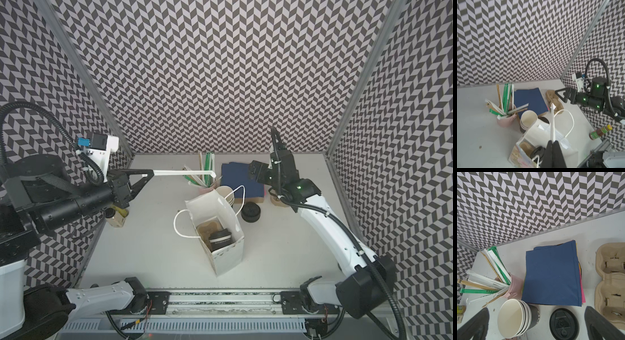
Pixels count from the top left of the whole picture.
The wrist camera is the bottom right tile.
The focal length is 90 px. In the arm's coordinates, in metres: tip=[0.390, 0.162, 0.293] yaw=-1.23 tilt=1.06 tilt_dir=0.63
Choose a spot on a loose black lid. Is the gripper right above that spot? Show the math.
Loose black lid: at (564, 323)
Where the gripper would land: (565, 315)
Error right in the picture ≈ -0.008 m
Error up in the picture ≈ -0.019 m
Picture right, in the arm's axes = (cos(yaw), sin(yaw)) = (cos(-1.23), sin(-1.23)) = (0.334, -0.942)
Picture up, in the arm's axes = (-sin(yaw), cos(yaw)) = (0.942, 0.334)
Move = error right × picture right + error up × picture up = -0.008 × (0.334, -0.942) + (-0.019) × (0.942, 0.334) = (-0.021, 0.001) m
Goal = tip + move = (0.390, 0.162) + (-0.021, 0.001) = (0.369, 0.163) m
Length of the move = √((-0.021)² + 0.001²) = 0.021 m
Lined up (within 0.02 m)? 0.021 ≥ 0.02, so no
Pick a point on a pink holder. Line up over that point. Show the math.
Pink holder: at (516, 287)
Where the gripper would land: (565, 315)
Error right in the picture ≈ -0.160 m
Error up in the picture ≈ 0.087 m
Picture right, in the arm's axes = (cos(yaw), sin(yaw)) = (cos(-1.23), sin(-1.23)) = (0.334, -0.942)
Picture up, in the arm's axes = (-sin(yaw), cos(yaw)) = (0.942, 0.334)
Move = error right × picture right + error up × picture up = -0.160 × (0.334, -0.942) + 0.087 × (0.942, 0.334) = (0.029, 0.180) m
Goal = tip + move = (0.390, 0.162) + (0.029, 0.180) = (0.419, 0.342) m
Length of the move = √(0.029² + 0.180²) = 0.182 m
Already lined up (within 0.02 m)? 0.182 ≥ 0.02, so no
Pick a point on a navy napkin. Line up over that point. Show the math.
Navy napkin: at (551, 276)
Where the gripper would land: (565, 315)
Error right in the picture ≈ -0.023 m
Error up in the picture ≈ 0.111 m
Picture right, in the arm's axes = (cos(yaw), sin(yaw)) = (cos(-1.23), sin(-1.23)) = (0.334, -0.942)
Picture up, in the arm's axes = (-sin(yaw), cos(yaw)) = (0.942, 0.334)
Move = error right × picture right + error up × picture up = -0.023 × (0.334, -0.942) + 0.111 × (0.942, 0.334) = (0.097, 0.059) m
Goal = tip + move = (0.390, 0.162) + (0.097, 0.059) = (0.487, 0.221) m
Length of the move = √(0.097² + 0.059²) = 0.114 m
Already lined up (within 0.02 m)? 0.114 ≥ 0.02, so no
